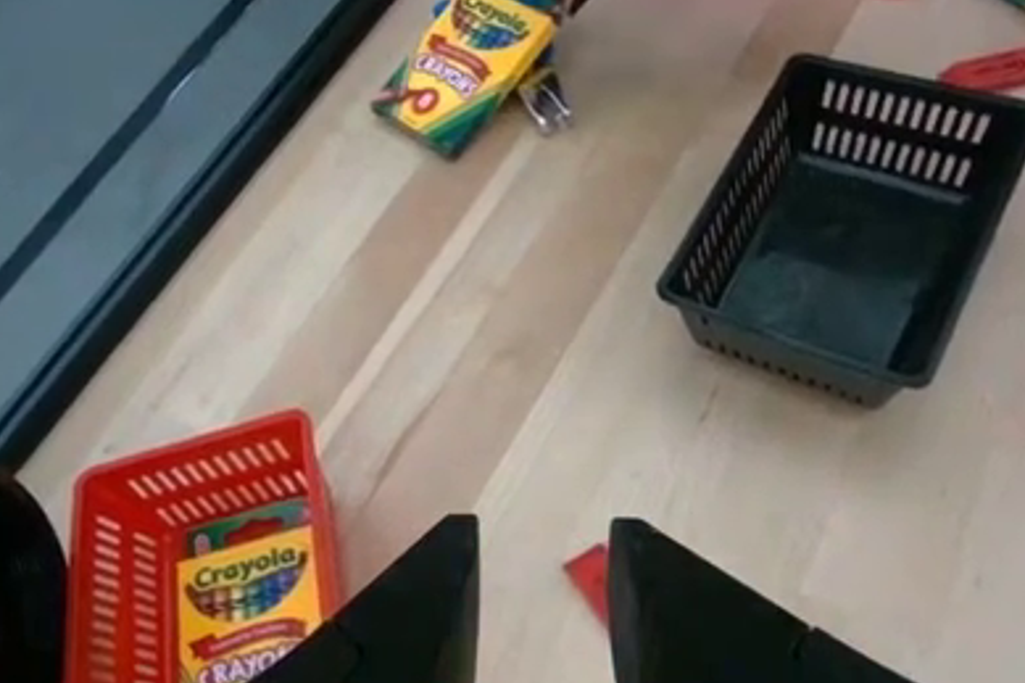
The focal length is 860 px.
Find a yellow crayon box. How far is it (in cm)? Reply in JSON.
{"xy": [483, 43], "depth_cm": 51.0}
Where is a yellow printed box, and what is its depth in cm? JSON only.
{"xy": [249, 607], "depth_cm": 39.0}
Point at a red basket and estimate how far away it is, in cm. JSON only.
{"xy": [162, 491], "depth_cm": 39.8}
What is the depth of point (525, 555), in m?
0.384
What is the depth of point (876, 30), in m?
0.487
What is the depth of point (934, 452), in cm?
36.5
